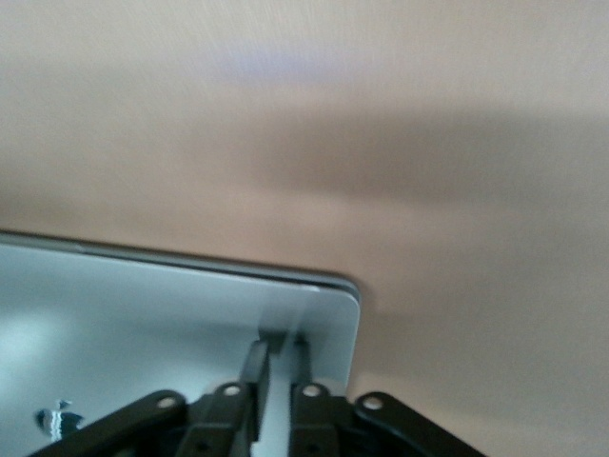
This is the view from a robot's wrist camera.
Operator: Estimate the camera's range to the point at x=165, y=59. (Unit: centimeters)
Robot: 14
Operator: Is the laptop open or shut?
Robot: Shut
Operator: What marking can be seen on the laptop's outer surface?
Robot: A dark, shiny logo
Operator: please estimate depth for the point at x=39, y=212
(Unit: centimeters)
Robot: 17
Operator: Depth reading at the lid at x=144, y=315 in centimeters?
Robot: 17
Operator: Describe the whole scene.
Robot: A closed silver laptop with rounded corners lies on a smooth, brownish surface with soft reflections. A dark, shiny logo is visible on the laptop, and a black gripper reaches in from the bottom of the photo.
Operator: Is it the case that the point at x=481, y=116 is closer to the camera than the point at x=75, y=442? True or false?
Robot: false
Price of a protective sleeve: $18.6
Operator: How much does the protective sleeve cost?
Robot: $18.6
